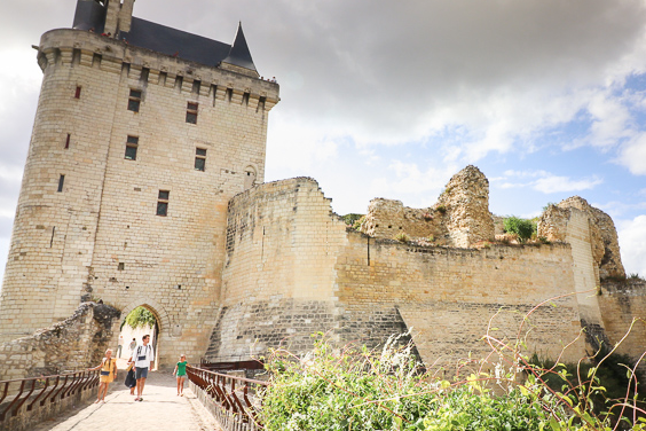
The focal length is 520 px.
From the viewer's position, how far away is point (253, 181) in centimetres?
2223

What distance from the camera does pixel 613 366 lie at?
1402cm

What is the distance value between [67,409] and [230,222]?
33.1 feet

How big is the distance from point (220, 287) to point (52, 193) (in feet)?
20.8

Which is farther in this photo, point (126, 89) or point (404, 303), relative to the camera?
point (126, 89)

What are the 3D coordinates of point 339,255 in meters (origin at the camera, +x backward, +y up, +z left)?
(-14.99, -1.14, -0.56)

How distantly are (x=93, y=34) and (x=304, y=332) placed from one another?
46.9 ft

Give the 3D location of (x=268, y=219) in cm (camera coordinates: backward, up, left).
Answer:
(-1730, -14, 160)

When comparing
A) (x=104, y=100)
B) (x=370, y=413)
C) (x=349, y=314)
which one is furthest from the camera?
(x=104, y=100)

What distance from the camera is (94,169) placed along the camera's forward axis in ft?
66.5

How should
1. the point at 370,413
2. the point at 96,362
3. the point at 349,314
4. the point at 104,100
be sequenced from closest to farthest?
the point at 370,413, the point at 349,314, the point at 96,362, the point at 104,100

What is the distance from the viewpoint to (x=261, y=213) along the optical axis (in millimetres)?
17831

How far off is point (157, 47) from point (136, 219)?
7968 millimetres

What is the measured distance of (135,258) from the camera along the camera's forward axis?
19.9m

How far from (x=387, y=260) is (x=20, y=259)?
1219 centimetres

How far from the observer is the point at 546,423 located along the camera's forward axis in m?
1.63

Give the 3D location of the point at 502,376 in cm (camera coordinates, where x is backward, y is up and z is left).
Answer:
(-227, -74, -82)

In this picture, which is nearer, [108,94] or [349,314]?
[349,314]

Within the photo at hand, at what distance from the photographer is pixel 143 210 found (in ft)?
67.2

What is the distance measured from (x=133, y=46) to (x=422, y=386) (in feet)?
71.5

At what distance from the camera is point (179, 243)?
20415mm

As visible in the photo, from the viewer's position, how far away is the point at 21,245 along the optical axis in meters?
19.2

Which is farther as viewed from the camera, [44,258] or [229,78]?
[229,78]
